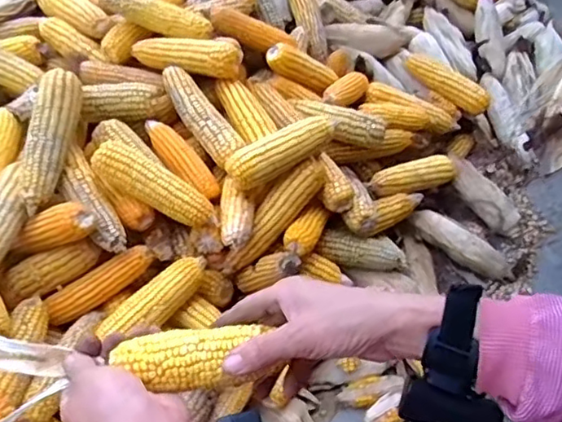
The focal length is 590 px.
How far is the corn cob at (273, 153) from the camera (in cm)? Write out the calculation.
Opposite edges: (229, 176), (333, 124)
Actual span: about 15.8 cm
Apparent span = sqrt((333 - 229)^2 + (176 - 124)^2) = 116 px
Distance = focal length * actual span / apparent span = 590 * 15.8 / 116 = 80.4 cm
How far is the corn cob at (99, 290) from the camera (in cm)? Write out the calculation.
Opposite edges: (48, 317), (153, 254)
Actual span: about 16.1 cm
Apparent span = sqrt((153 - 48)^2 + (317 - 254)^2) = 122 px
Distance = focal length * actual span / apparent span = 590 * 16.1 / 122 = 77.9 cm
